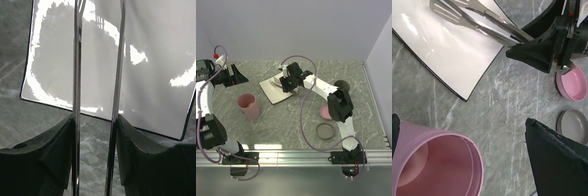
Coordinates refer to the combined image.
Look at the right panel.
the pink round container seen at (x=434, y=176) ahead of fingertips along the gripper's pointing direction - 3.6 cm
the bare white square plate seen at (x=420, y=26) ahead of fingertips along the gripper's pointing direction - 23.9 cm
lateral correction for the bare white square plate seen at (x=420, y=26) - left
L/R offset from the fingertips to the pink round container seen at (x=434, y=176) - 4.8 cm to the left
